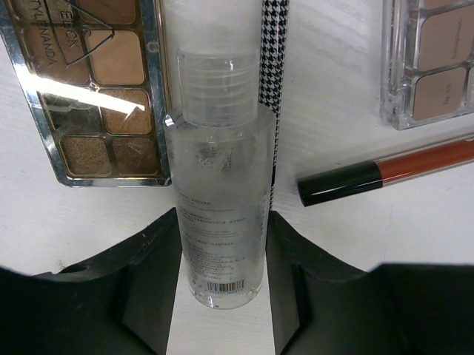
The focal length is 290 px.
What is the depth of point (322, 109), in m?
0.126
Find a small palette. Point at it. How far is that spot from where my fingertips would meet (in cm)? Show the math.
Where the fingertips would meet: pixel (223, 214), depth ≈ 14.9 cm
Small palette: pixel (91, 55), depth ≈ 10.2 cm
Forward = object depth − fingertip depth = 10.2 − 14.9 = -4.7 cm
Right of the fingertips ≈ -4.5 cm
Down from the fingertips ≈ -6.2 cm
Straight-line distance = √(forward² + right² + down²) = √((-4.7)² + (-4.5)² + (-6.2)²) = 9.0 cm
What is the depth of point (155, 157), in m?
0.128
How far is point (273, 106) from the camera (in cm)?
12.0
